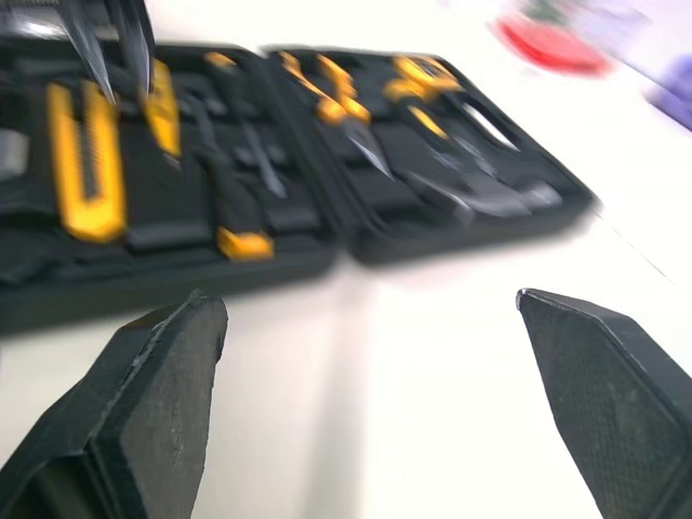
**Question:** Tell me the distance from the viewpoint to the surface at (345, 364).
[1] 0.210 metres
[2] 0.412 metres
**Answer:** [1]

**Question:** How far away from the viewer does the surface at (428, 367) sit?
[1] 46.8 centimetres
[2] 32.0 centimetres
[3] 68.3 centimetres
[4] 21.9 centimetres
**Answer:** [4]

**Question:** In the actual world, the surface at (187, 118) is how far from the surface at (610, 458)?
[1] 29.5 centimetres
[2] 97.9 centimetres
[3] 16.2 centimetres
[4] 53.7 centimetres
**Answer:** [1]

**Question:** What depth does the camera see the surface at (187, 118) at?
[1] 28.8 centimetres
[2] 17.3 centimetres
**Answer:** [1]

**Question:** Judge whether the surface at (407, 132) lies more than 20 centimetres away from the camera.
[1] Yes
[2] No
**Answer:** [1]

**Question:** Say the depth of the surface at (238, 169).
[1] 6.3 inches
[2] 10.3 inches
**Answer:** [2]

